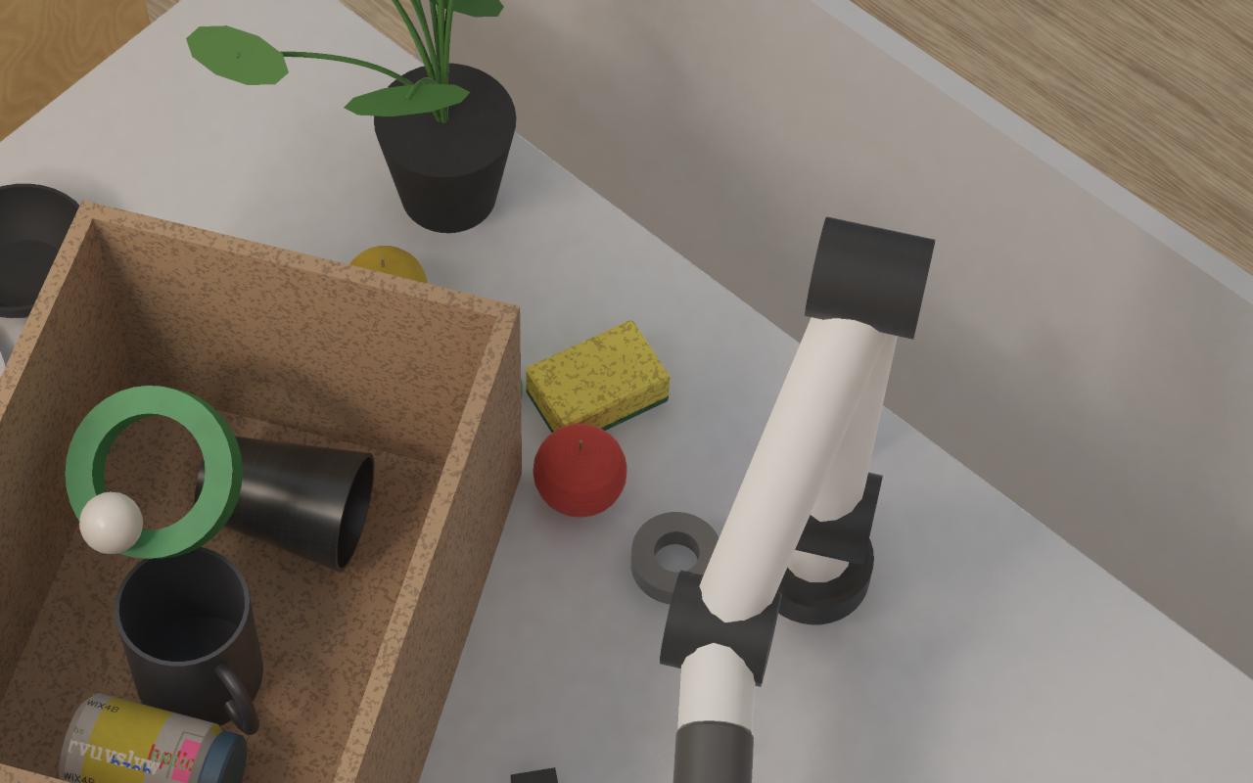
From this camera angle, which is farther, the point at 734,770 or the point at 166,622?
the point at 166,622

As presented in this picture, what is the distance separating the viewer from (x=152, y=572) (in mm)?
1770

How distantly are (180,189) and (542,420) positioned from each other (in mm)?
343

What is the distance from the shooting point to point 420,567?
5.344ft

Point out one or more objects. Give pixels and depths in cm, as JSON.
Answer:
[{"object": "cup", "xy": [302, 498], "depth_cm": 181.0}, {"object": "ball", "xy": [111, 523], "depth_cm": 169.7}]

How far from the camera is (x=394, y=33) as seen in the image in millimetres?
2940

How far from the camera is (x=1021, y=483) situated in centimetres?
226.1

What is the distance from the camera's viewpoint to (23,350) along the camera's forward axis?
1.701 meters

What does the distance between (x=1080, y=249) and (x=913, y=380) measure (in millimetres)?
326

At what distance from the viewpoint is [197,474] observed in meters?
1.906

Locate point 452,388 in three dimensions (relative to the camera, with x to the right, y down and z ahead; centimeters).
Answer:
(-11.8, -0.2, 181.7)

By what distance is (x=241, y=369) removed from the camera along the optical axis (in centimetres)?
187.3

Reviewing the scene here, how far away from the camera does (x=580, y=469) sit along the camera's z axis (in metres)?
1.853

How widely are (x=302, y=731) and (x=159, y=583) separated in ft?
0.457

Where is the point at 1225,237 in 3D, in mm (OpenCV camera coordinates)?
(633, -163, 2830)

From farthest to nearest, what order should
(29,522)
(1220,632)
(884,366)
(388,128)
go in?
1. (1220,632)
2. (388,128)
3. (29,522)
4. (884,366)

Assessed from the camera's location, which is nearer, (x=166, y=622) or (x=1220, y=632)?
(x=166, y=622)

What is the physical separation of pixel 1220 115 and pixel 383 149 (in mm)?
1276
